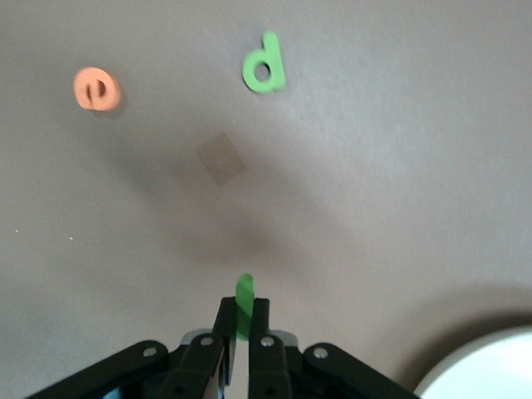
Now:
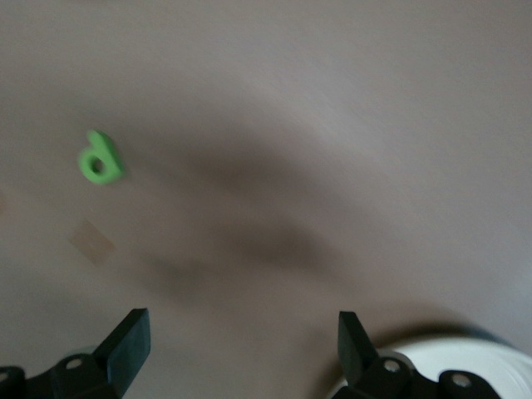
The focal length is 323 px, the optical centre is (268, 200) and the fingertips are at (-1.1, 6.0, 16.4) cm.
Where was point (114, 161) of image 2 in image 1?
[282, 69]
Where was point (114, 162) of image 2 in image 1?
[282, 70]
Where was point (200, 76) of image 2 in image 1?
out of view
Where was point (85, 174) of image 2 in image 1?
[245, 79]
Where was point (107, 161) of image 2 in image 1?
[275, 68]
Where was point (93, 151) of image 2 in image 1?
[263, 55]
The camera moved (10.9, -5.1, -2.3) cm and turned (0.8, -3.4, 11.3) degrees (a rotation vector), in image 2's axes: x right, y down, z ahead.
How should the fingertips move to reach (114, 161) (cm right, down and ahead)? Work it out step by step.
Same point in image 1: (282, 69)
Lens distortion: small
Without the rotation = (282, 69) rotated by (-0.8, 3.4, -11.3) degrees = (276, 72)
Disparity in x = 276 - 114 = 162 px
Pixels from centre = 276 - 268 = 8 px
Depth = (focal length × move right - pixels from centre × move ahead) / disparity = (323 × 10.9 - 8 × (-2.3)) / 162 = (3520.7 - (-18.4)) / 162 = 3539.1 / 162 = 21.8 cm
Right of the camera = (x - centre x) × depth / focal length = (114 - 268) × 21.8 / 323 = -10.4 cm
Down from the camera = (y - centre y) × depth / focal length = (161 - 200) × 21.8 / 323 = -2.6 cm
Offset = (right, down, depth) - fingertips = (-10.4, -2.6, 21.8) - (-1.1, 6.0, 16.4) = (-9.3, -8.6, 5.4) cm
Between the fingers? no
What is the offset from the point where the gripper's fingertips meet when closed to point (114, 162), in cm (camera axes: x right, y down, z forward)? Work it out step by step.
Same point in image 1: (282, 70)
Lens distortion: small
Without the rotation = (282, 70) rotated by (-0.8, 3.4, -11.3) degrees = (276, 73)
Disparity in x = 276 - 114 = 162 px
Pixels from centre = 276 - 268 = 8 px
Depth = (focal length × move right - pixels from centre × move ahead) / disparity = (323 × 10.9 - 8 × (-2.3)) / 162 = (3520.7 - (-18.4)) / 162 = 3539.1 / 162 = 21.8 cm
Right of the camera = (x - centre x) × depth / focal length = (114 - 268) × 21.8 / 323 = -10.4 cm
Down from the camera = (y - centre y) × depth / focal length = (162 - 200) × 21.8 / 323 = -2.6 cm
Offset = (right, down, depth) - fingertips = (-10.4, -2.6, 21.8) - (-1.1, 6.0, 16.4) = (-9.3, -8.6, 5.4) cm
Between the fingers? no
